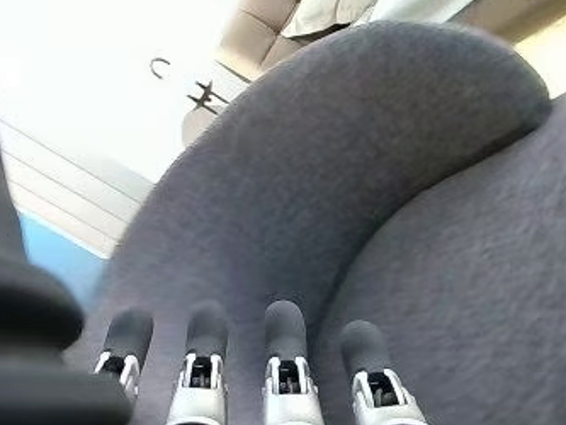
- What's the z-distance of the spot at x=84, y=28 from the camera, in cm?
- Maybe 193.9 cm.
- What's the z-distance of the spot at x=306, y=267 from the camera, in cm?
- Maybe 93.2 cm.
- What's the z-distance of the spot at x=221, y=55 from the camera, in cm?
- Maybe 214.8 cm.
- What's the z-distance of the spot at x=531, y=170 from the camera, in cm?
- Maybe 64.7 cm.
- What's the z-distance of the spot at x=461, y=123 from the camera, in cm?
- Maybe 80.7 cm.
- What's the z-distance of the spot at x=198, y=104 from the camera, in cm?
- Maybe 202.3 cm.
